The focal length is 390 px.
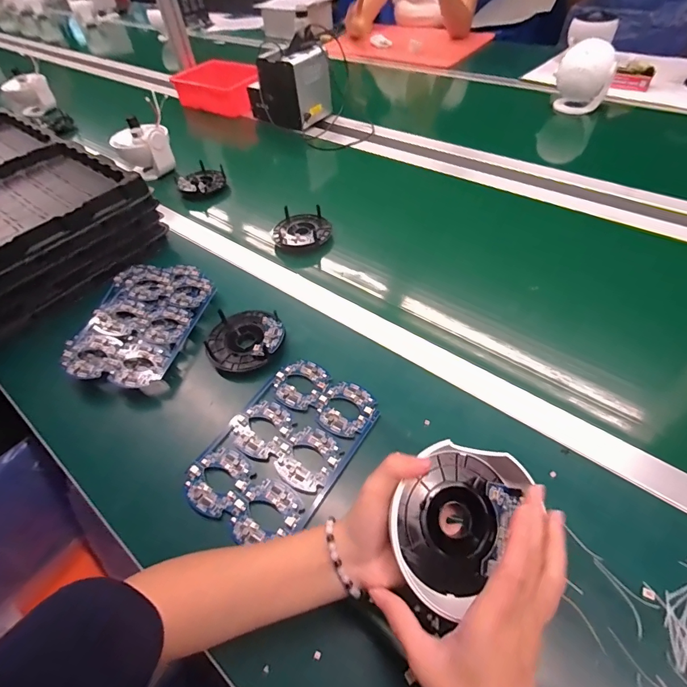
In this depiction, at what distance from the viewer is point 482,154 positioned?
911 millimetres

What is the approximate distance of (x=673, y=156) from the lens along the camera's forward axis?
1.02 metres

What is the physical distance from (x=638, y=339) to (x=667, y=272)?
0.15m

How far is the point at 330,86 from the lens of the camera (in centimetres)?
97.9

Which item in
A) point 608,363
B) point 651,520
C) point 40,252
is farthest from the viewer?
point 608,363

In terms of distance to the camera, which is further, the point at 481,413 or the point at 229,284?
the point at 229,284

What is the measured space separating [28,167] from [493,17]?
237.9 centimetres

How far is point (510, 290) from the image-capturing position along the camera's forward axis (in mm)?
1035

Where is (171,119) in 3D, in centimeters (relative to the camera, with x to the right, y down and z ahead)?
(-57.9, -75.4, 131.6)

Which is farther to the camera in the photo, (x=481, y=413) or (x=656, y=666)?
(x=481, y=413)

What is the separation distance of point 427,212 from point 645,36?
155.4 centimetres

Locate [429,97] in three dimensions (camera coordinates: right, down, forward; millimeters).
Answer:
(330, -945, 1499)

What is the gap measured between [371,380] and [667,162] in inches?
44.28

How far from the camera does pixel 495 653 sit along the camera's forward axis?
8.83 inches

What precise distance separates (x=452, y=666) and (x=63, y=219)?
0.67 meters

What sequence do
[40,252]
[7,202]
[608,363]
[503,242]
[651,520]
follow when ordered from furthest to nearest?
[503,242] > [608,363] > [7,202] > [40,252] > [651,520]

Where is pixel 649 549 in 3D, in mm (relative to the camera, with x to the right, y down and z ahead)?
(262, 176, 334)

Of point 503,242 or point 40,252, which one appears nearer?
point 40,252

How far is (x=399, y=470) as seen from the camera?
0.27 metres

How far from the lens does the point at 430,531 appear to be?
29.3 centimetres

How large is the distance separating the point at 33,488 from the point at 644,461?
34.14 inches

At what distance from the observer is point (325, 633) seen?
31.7cm

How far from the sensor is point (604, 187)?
2.711 feet
